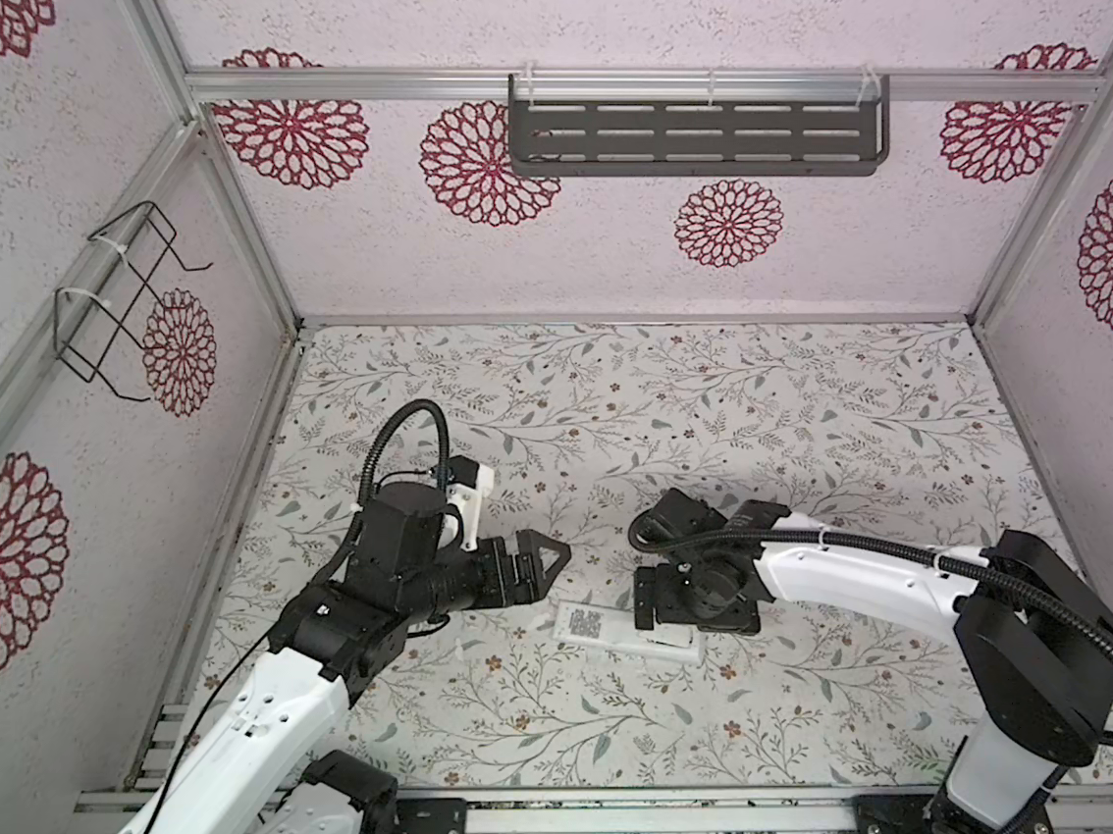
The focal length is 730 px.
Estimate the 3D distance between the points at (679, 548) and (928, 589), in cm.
25.8
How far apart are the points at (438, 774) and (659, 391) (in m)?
0.602
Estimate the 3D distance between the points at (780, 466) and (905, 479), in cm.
17.7
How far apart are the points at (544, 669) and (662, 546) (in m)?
0.263
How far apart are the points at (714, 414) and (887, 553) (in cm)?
57.7
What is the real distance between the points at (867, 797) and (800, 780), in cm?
6.8
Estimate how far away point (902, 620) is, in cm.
53.5
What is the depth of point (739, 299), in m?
1.266
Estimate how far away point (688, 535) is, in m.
0.700
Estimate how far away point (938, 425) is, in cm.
110.4
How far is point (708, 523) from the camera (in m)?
0.708
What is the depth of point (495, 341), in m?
1.210
